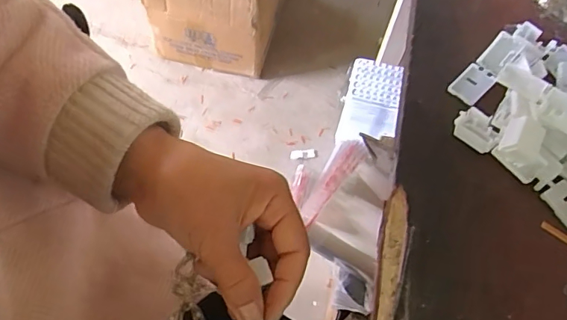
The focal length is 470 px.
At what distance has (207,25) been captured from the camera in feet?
3.499

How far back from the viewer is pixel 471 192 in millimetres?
277

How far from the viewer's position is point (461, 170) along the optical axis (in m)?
0.285

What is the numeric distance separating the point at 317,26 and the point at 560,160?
1.215 meters

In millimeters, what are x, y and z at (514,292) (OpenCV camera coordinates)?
(124, 71, 251)

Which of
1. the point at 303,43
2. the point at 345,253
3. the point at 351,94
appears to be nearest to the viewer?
the point at 345,253

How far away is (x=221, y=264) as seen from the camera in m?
0.255

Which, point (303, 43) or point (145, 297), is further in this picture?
point (303, 43)

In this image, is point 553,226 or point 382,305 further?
point 553,226

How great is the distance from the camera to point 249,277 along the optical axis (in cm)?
26.2

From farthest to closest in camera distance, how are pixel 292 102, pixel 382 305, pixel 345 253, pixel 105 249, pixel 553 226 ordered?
pixel 292 102 > pixel 345 253 > pixel 105 249 > pixel 553 226 > pixel 382 305

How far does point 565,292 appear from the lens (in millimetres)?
252

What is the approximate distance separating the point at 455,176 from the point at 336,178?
0.422 meters

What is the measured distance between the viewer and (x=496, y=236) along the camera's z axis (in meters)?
0.264

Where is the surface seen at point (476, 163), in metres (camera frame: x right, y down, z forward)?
(0.118, 0.002, 0.286)

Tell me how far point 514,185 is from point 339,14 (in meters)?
1.236

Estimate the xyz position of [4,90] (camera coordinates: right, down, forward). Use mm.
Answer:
(-163, -41, 273)

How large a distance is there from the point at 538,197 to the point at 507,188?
1.8cm

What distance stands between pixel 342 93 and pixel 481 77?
86.2 centimetres

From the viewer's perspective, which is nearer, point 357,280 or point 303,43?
point 357,280

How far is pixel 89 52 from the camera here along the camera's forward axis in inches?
11.65

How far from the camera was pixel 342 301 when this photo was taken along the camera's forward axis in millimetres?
624

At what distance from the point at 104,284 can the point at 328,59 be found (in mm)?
1130
